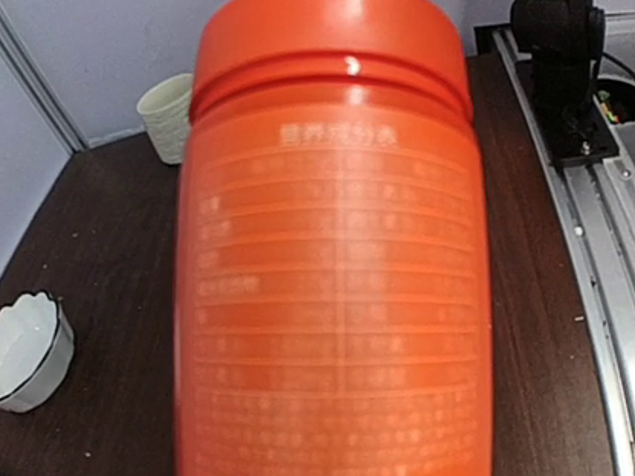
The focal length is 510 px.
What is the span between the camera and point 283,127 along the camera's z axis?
6.6 centimetres

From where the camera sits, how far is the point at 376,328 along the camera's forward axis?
6.0 centimetres

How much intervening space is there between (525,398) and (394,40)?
31.0 centimetres

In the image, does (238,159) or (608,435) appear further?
(608,435)

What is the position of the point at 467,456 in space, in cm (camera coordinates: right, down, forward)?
(2.0, 2.9, 6.3)

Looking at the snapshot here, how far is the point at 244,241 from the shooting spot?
6.5cm

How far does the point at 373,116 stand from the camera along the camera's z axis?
6.6cm

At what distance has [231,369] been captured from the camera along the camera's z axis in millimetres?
63

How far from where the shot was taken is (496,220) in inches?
17.01

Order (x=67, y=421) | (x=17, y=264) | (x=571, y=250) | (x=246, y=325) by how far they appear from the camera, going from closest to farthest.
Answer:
(x=246, y=325) < (x=571, y=250) < (x=67, y=421) < (x=17, y=264)

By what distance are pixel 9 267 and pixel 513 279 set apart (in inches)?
25.60

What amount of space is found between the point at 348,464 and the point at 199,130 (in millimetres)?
52

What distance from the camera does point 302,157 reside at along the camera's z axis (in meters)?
0.065

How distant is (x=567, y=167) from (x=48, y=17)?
77.2cm

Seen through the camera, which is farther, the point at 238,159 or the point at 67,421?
the point at 67,421

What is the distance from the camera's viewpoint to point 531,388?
32.0 cm

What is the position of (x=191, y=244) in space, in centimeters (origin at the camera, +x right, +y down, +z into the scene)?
(-1.8, 0.1, 7.2)

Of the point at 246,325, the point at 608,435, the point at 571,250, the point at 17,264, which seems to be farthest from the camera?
the point at 17,264

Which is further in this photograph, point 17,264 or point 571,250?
point 17,264

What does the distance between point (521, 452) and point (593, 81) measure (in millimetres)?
377

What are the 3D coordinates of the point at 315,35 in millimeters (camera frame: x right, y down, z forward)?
(0, -29, 69)

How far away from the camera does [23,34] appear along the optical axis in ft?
2.376
